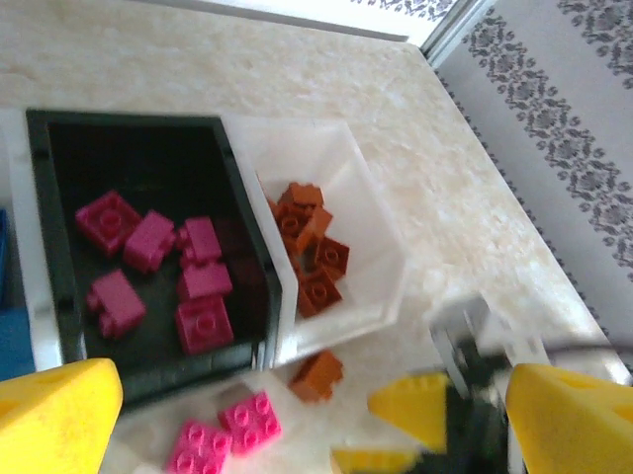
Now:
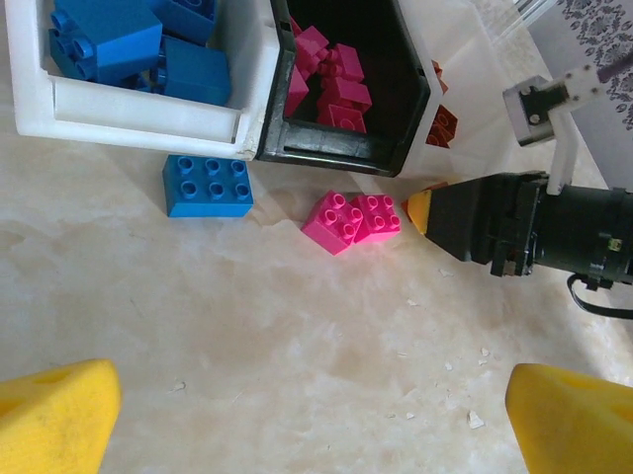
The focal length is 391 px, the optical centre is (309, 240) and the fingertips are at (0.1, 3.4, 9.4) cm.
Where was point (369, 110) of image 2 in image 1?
[231, 292]
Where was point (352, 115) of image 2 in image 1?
[211, 307]
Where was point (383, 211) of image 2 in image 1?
[256, 420]
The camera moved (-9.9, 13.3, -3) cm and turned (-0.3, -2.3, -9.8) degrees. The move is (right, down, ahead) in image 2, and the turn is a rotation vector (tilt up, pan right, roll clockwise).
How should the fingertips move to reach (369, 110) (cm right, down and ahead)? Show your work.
Match in image 1: (231, 292)
Lens distortion: small
With the camera's turn undone = (231, 292) rotated by (0.3, 2.3, 9.8) degrees = (240, 277)
Parallax in y = 277 - 110 = 167 px
Pixels from centre = 277 - 240 = 37 px
Depth = (focal length · move down - pixels from centre · move ahead) / parallax = (391 · 13.3 - 37 · (-3)) / 167 = (5200.3 - (-111)) / 167 = 5311.3 / 167 = 31.8 cm
Right of the camera = (x - centre x) · depth / focal length = (369 - 309) · 31.8 / 391 = 4.9 cm
Down from the camera = (y - centre y) · depth / focal length = (110 - 240) · 31.8 / 391 = -10.6 cm
Offset = (right, down, depth) - fingertips = (4.9, -10.6, 31.8) - (0.1, 3.4, 9.4) = (4.8, -14.0, 22.4) cm
Between the fingers? no
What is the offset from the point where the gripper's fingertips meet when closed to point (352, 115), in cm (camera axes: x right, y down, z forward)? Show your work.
Match in image 1: (211, 307)
Lens distortion: small
With the camera's turn undone = (211, 307) rotated by (0.3, 2.3, 9.8) degrees = (218, 288)
Parallax in y = 288 - 115 = 173 px
Pixels from centre = 288 - 240 = 48 px
Depth = (focal length · move down - pixels from centre · move ahead) / parallax = (391 · 13.3 - 48 · (-3)) / 173 = (5200.3 - (-144)) / 173 = 5344.3 / 173 = 30.9 cm
Right of the camera = (x - centre x) · depth / focal length = (352 - 309) · 30.9 / 391 = 3.4 cm
Down from the camera = (y - centre y) · depth / focal length = (115 - 240) · 30.9 / 391 = -9.9 cm
Offset = (right, down, depth) - fingertips = (3.4, -9.9, 30.9) - (0.1, 3.4, 9.4) = (3.3, -13.3, 21.5) cm
Between the fingers? no
